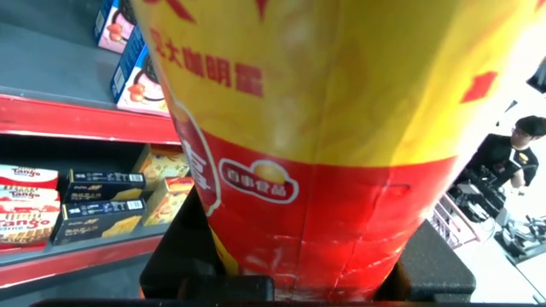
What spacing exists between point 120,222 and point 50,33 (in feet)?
1.277

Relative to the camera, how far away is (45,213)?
469mm

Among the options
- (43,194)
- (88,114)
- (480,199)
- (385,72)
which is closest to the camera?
(385,72)

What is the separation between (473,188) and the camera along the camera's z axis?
1.827 m

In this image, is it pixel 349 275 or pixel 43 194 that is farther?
pixel 43 194

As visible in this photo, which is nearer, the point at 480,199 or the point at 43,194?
the point at 43,194

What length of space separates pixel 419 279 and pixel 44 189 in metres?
0.600

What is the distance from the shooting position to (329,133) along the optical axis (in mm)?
44

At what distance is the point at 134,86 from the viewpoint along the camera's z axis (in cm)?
33.5

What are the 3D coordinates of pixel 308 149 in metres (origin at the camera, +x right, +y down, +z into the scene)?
(0.006, -0.001, 0.046)

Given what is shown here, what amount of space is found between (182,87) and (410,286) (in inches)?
2.84

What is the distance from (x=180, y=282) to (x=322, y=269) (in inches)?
1.45

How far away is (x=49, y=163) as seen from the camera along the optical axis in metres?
0.570

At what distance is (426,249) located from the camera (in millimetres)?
79

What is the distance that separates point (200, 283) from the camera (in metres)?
0.070

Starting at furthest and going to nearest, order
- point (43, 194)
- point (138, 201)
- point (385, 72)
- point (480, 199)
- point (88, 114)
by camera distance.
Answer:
point (480, 199) → point (138, 201) → point (43, 194) → point (88, 114) → point (385, 72)

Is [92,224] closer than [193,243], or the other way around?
[193,243]

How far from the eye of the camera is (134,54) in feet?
1.041

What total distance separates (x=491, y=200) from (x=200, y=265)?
2324 millimetres

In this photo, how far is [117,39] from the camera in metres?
0.405

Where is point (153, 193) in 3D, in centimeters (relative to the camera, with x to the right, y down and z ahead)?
(-29.6, 10.3, 71.1)

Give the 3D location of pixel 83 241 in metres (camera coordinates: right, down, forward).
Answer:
(-0.389, 0.186, 0.581)
